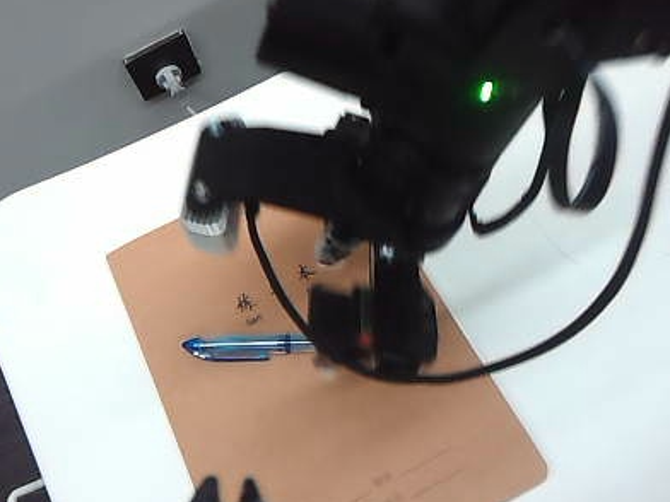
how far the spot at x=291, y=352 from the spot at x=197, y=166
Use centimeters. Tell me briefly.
Around 16.2 cm.
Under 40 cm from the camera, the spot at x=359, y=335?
Yes.
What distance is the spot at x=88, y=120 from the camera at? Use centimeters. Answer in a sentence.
The camera is 99.9 cm from the spot at x=88, y=120.
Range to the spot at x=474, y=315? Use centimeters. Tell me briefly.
Somewhere near 47.6 cm.
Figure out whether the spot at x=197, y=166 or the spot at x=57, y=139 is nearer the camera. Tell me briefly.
The spot at x=197, y=166, I think.
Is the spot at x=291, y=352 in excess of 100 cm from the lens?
No.
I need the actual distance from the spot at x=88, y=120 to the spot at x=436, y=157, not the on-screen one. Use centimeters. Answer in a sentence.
That's roughly 79.1 cm.
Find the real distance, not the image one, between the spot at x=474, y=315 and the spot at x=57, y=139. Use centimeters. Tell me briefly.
71.4 cm or so.
